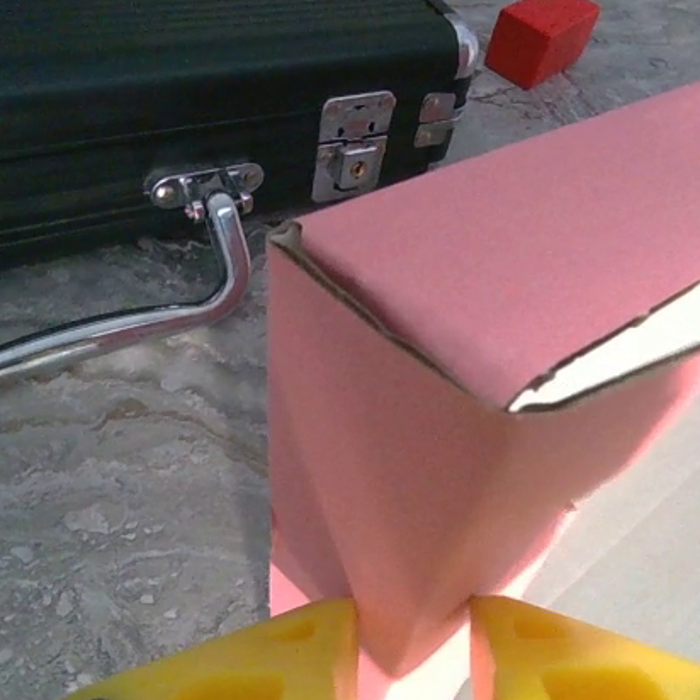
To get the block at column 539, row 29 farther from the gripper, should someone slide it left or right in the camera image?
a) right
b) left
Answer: a
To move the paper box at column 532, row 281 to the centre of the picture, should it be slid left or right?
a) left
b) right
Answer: a
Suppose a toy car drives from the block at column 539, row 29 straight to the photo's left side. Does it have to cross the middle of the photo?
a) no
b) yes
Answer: b
